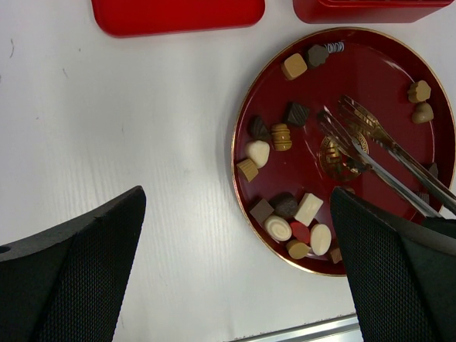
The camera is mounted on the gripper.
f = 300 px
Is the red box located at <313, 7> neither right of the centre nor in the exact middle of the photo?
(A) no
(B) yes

A

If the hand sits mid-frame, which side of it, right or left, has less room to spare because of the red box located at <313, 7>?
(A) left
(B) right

B

